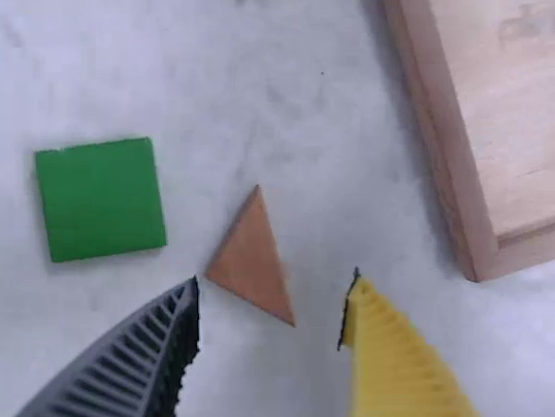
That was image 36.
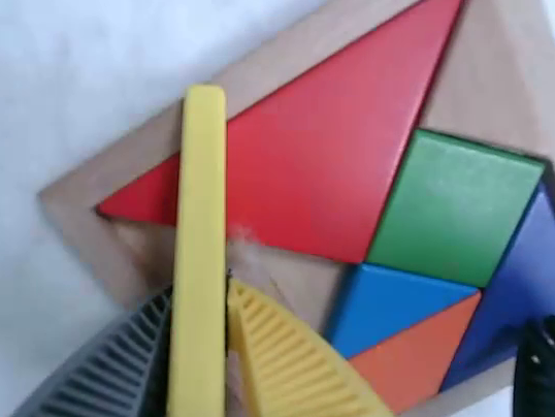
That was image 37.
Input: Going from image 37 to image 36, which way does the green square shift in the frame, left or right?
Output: left
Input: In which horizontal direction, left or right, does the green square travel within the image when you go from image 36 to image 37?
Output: right
